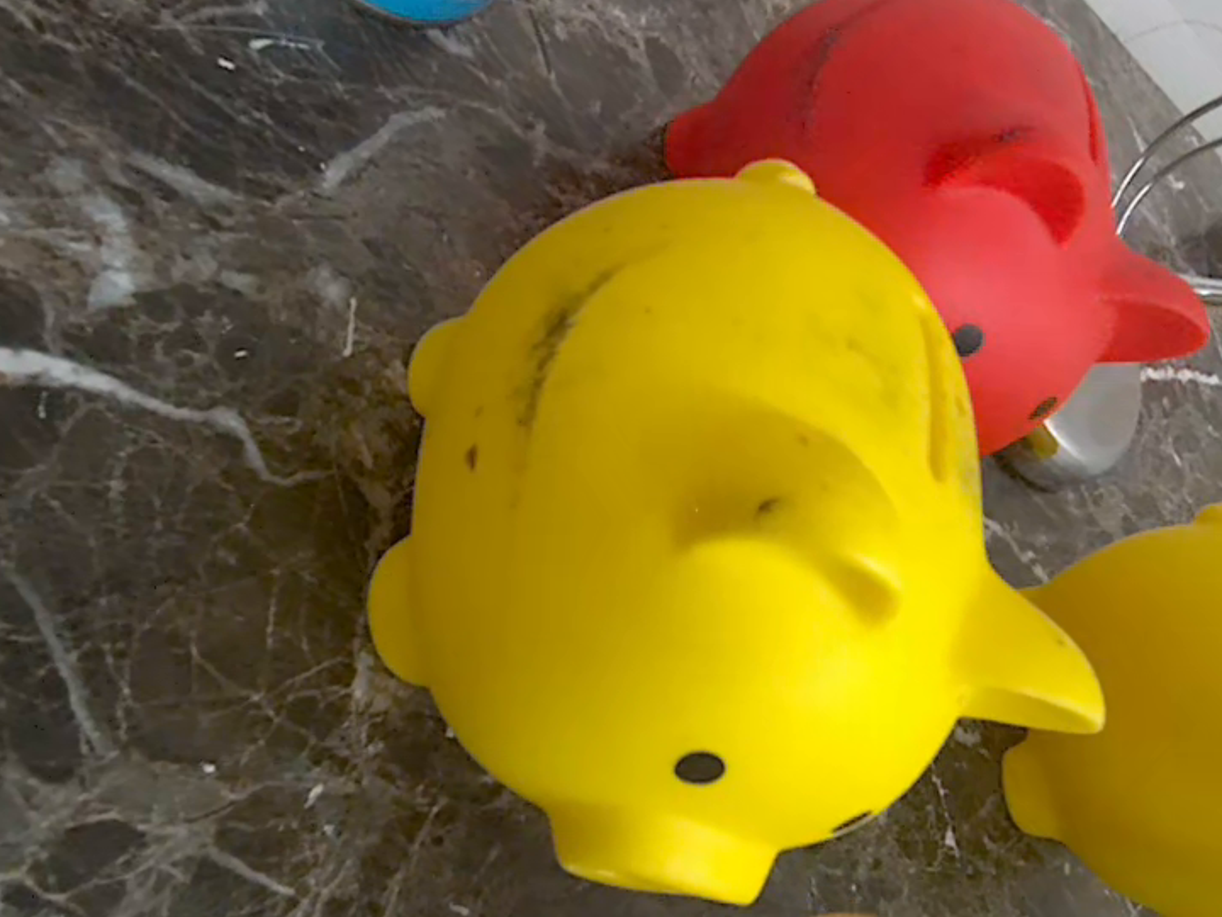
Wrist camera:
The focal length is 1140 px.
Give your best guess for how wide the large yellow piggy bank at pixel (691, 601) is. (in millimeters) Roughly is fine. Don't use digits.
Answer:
ninety-nine millimetres
